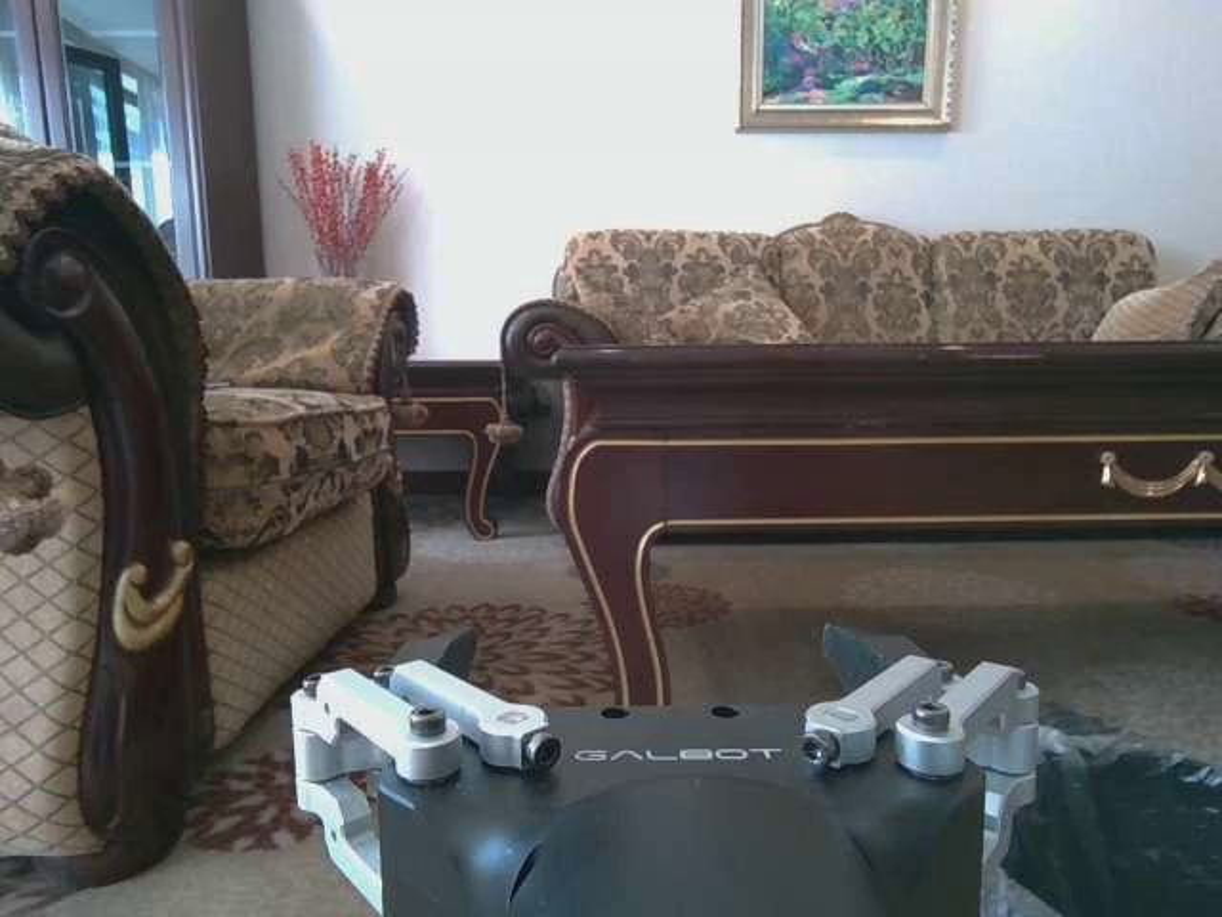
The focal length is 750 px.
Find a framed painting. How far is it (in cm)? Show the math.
Pixel: (850, 65)
Edge pixels: (743, 64), (955, 64)
Size in the image = 955 − 743 = 212 px
Physical size ≈ 77.5 cm
Depth = focal length × physical size ÷ size in the image = 750 × 77.5 ÷ 212 = 274.2 cm
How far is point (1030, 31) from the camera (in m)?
2.727
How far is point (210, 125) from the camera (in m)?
2.451
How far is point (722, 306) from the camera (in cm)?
238.7
